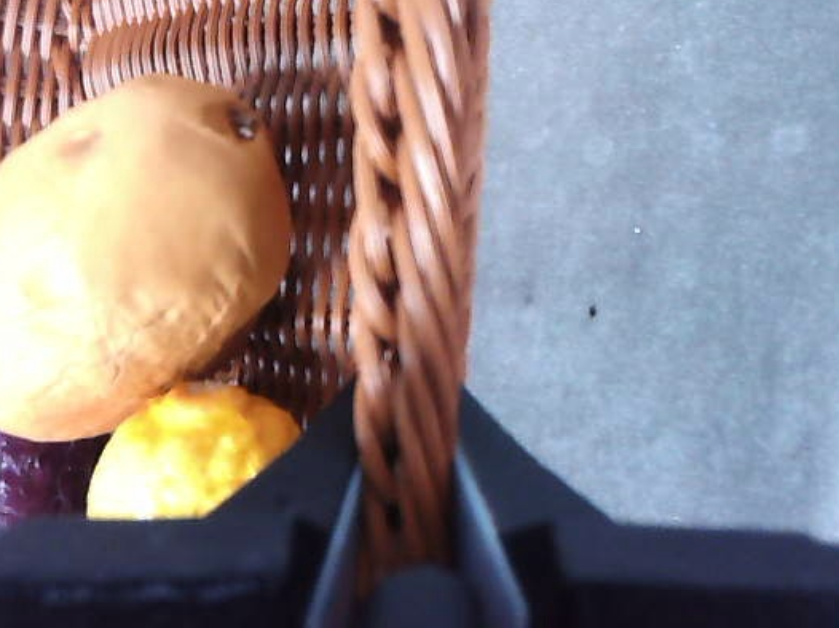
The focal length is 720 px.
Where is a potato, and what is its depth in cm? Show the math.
Position in the image: (122, 244)
Edges: (29, 142), (188, 376)
Apparent size = √((188 - 29)² + (376 - 142)²) = 283 px
True size ≈ 5.7 cm
Distance from the camera = focal length × true size / apparent size = 720 × 5.7 / 283 = 14.5 cm
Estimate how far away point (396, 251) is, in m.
0.095
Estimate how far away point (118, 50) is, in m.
0.216
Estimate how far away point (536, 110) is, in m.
0.280
